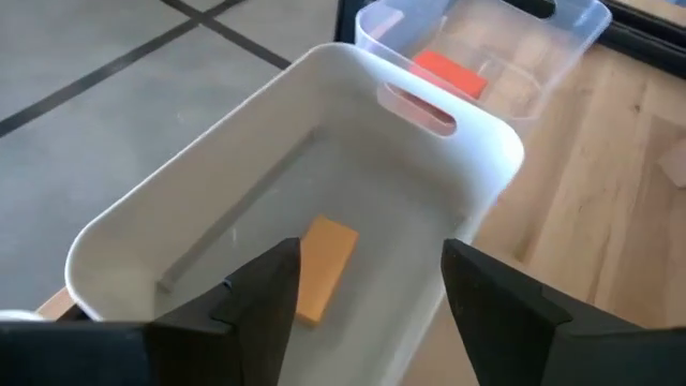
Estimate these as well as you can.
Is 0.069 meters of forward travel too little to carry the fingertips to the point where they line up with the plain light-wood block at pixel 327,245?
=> Yep
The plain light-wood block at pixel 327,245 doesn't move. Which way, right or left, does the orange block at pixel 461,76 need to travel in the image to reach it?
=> Left
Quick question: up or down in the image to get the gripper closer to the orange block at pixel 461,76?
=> Up
